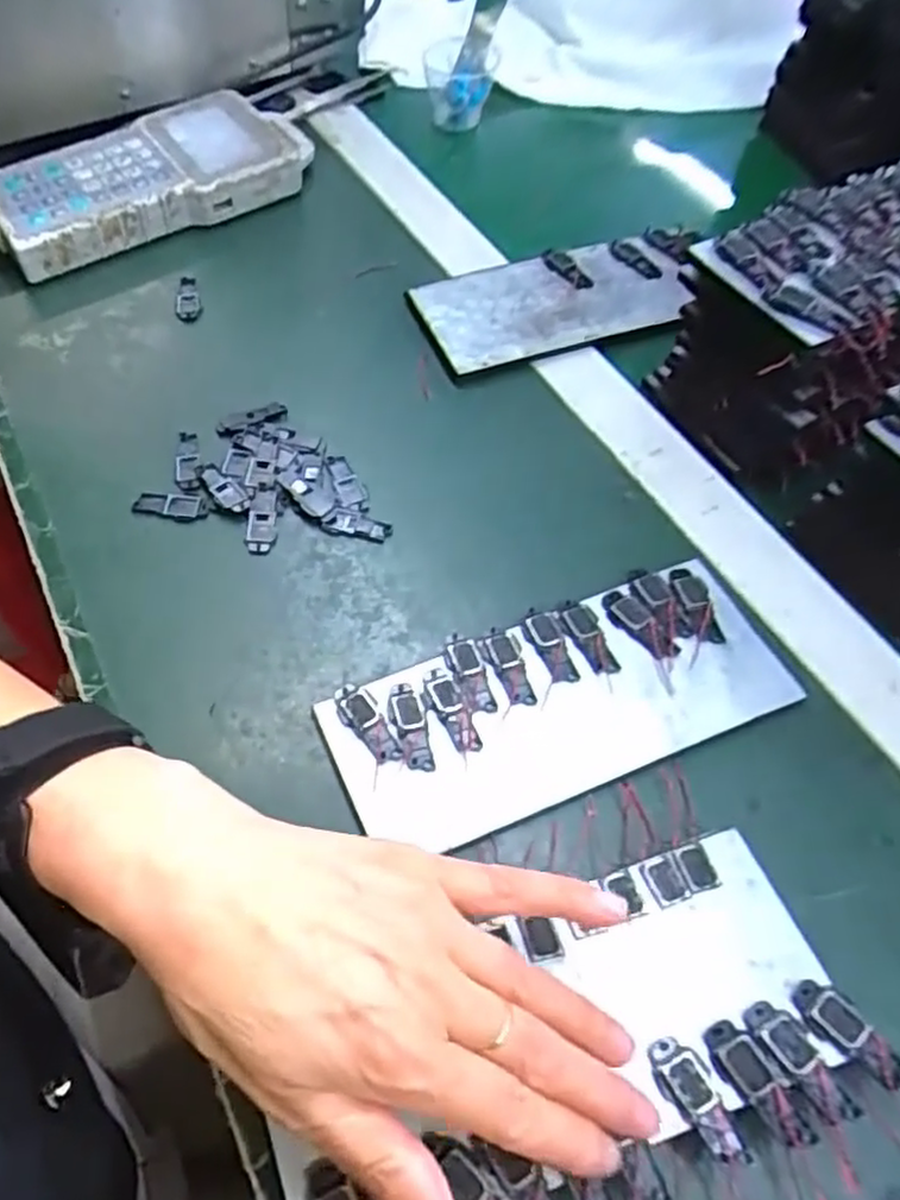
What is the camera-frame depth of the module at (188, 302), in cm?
51.5
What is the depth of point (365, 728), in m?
0.348
